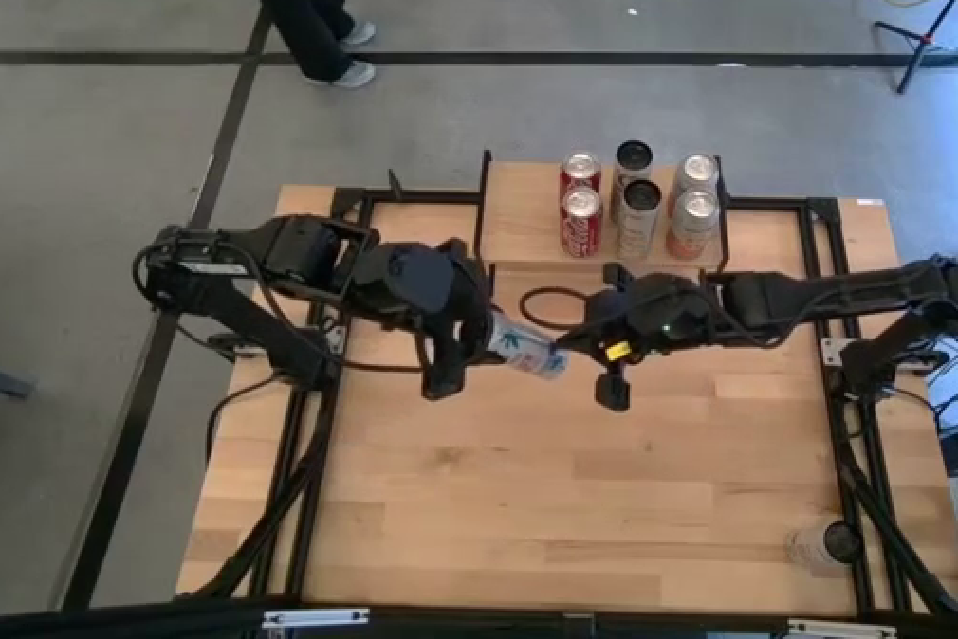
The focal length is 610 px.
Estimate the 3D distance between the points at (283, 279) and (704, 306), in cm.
40.3
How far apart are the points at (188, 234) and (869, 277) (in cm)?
71.2
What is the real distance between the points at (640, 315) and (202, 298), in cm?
51.4
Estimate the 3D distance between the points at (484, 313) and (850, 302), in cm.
38.4
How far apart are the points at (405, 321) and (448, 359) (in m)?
0.059
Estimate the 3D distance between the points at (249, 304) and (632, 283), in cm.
50.5
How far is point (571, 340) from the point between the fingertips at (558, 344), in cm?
2.9
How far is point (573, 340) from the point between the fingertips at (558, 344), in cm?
3.2
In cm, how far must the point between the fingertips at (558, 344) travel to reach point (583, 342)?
4.9
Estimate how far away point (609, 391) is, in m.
0.682
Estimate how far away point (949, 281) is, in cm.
68.5
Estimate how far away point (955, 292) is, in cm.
67.9
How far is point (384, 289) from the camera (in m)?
0.534
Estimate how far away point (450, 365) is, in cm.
62.2
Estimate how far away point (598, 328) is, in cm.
65.9
